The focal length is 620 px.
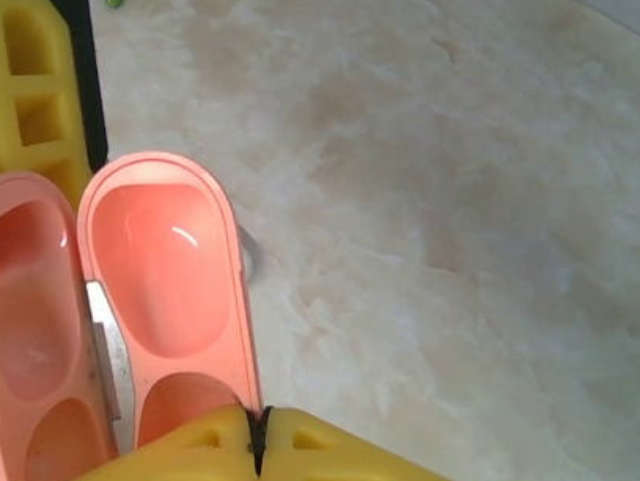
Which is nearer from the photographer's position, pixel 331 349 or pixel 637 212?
pixel 331 349

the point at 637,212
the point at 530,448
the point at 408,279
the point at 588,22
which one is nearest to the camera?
the point at 530,448

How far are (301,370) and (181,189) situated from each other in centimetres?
26.4

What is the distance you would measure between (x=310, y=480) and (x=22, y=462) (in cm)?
3.6

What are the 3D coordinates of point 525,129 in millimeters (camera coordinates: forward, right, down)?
(424, 136, -75)

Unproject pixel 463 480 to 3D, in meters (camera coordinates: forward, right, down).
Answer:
(0.319, 0.070, 0.118)

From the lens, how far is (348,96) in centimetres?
42.5

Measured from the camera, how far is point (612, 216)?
398 millimetres

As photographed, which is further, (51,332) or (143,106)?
(143,106)

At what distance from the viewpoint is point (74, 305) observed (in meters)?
0.083

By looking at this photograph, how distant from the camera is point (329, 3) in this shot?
465mm

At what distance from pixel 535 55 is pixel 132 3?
30.0 cm

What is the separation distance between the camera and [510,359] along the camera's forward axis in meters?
0.350

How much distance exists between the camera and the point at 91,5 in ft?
1.464

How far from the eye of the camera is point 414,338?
0.350 metres

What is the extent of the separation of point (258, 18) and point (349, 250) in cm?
20.1

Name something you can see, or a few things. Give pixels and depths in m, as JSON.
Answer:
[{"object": "lid", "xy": [167, 282], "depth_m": 0.089}]

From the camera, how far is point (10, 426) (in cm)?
7.2
